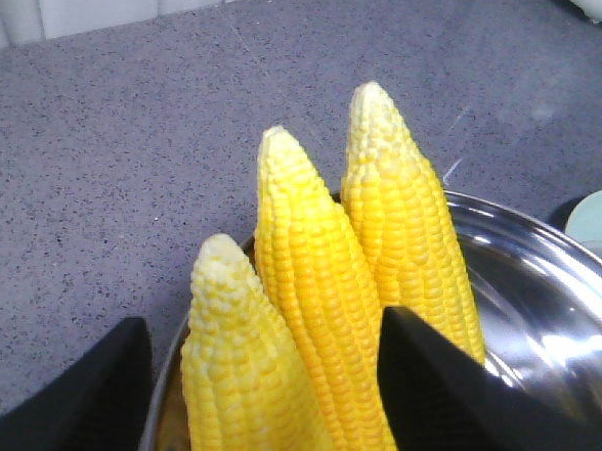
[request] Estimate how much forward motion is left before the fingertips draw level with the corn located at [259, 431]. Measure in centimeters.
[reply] about 1.6 cm
